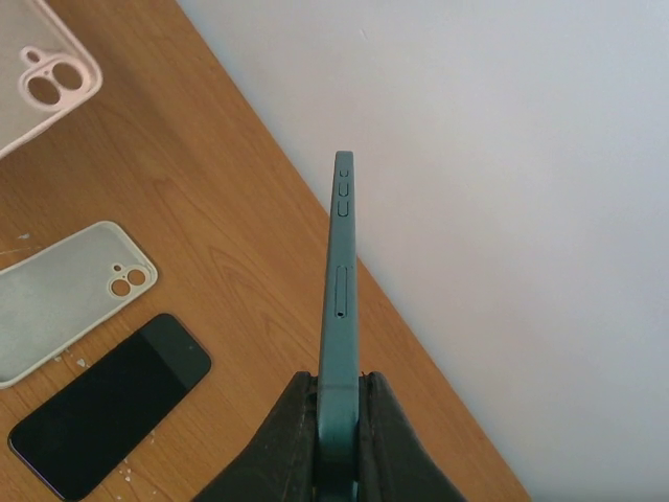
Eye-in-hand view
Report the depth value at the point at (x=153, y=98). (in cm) 48.0 centimetres
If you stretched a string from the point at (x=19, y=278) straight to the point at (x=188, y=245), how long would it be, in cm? 15.0 centimetres
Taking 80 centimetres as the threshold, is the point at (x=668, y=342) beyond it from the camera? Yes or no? no
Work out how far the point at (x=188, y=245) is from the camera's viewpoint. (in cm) 43.2 centimetres
